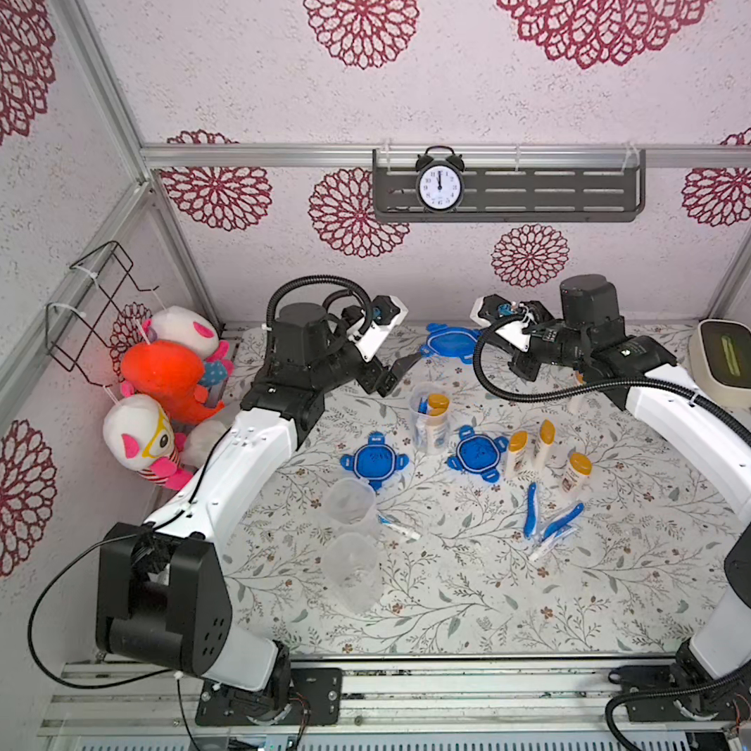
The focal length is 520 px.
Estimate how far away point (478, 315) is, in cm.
68.0
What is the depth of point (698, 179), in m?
1.011
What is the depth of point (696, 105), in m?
0.902
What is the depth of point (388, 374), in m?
0.743
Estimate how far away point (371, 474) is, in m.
0.990
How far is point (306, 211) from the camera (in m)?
1.058
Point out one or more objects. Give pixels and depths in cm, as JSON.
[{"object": "yellow cap bottle near toothbrushes", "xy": [548, 428], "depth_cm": 92.3}, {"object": "black alarm clock on shelf", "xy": [440, 169], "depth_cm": 90.8}, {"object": "left blue container lid", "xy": [376, 462], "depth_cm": 101.2}, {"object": "lower middle blue lid", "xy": [480, 454], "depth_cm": 102.0}]
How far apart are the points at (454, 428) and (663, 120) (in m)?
0.679
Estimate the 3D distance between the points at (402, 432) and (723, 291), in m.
0.795
